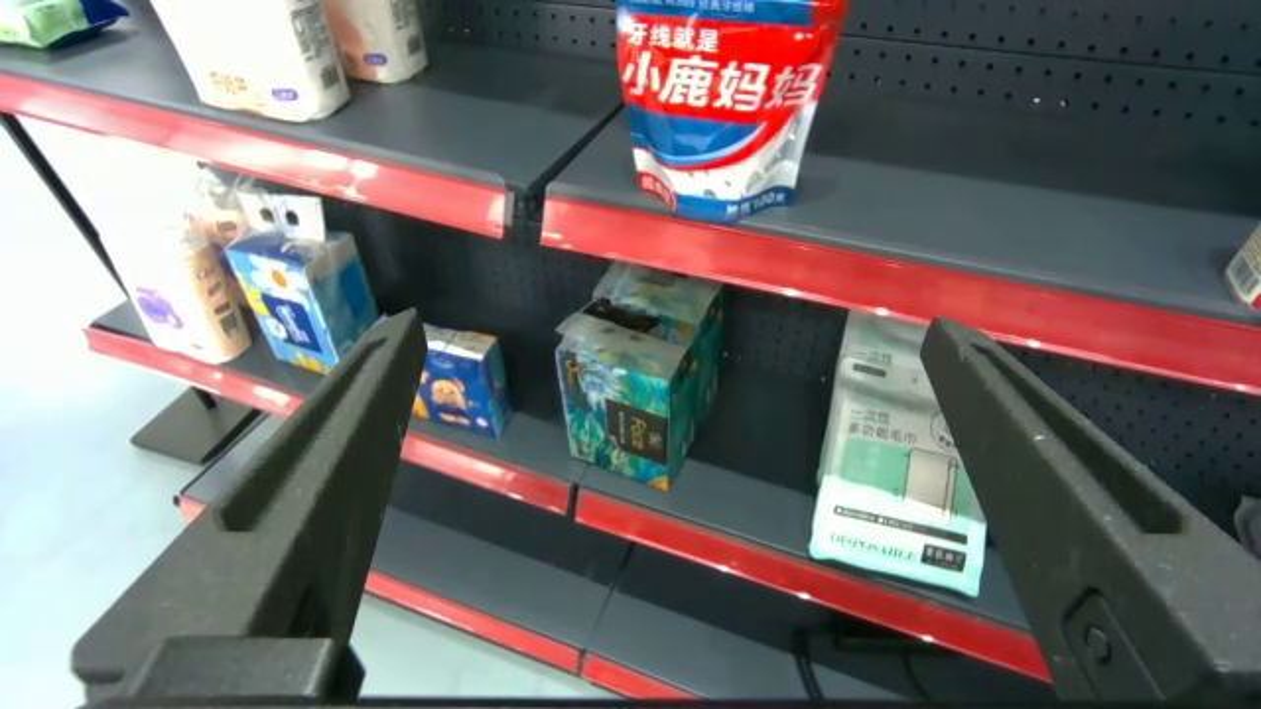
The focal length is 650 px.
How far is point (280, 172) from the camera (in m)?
0.579
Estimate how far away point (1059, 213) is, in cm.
48.7
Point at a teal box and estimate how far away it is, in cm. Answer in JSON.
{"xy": [300, 274], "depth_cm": 76.0}
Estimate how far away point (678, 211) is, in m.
0.484
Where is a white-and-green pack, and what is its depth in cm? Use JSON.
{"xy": [899, 520], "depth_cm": 68.6}
